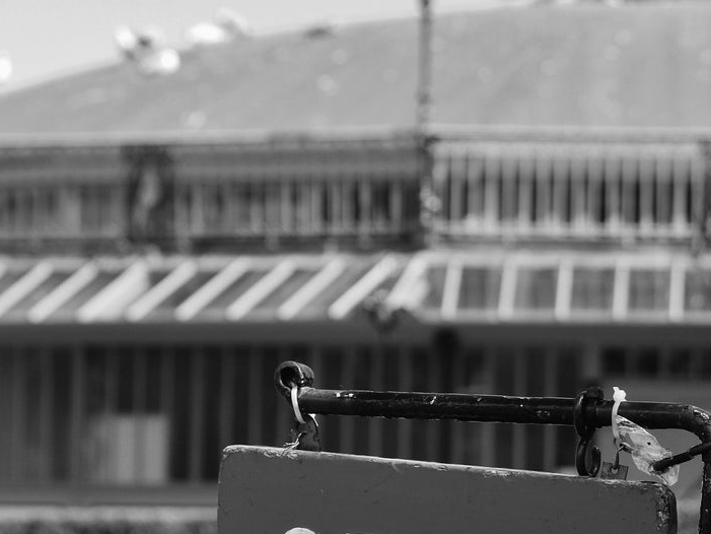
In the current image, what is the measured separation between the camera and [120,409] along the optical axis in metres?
33.4

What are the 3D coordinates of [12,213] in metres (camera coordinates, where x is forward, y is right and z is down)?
(36.24, -4.38, -0.68)

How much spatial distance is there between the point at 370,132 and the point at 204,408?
464cm

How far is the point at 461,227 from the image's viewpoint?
33620 mm

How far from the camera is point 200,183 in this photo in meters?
34.9

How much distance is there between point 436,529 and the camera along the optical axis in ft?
16.5

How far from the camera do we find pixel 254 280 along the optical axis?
32.8m

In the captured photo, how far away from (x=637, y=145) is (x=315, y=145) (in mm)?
3820

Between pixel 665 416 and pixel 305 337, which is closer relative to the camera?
pixel 665 416

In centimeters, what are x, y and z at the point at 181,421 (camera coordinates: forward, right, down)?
(3298, -203, 180)

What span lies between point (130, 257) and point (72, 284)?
3.59 feet

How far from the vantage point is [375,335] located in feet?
102

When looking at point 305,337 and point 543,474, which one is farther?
point 305,337

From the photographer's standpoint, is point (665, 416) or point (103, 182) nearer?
point (665, 416)

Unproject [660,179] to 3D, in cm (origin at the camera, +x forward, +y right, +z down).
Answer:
(3400, 363, -104)

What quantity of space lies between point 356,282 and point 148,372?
9.34 feet

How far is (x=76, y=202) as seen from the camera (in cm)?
3552

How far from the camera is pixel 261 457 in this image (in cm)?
517

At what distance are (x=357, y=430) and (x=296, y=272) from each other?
2174 mm

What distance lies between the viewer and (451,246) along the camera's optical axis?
3349 centimetres

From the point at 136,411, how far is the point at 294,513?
1111 inches
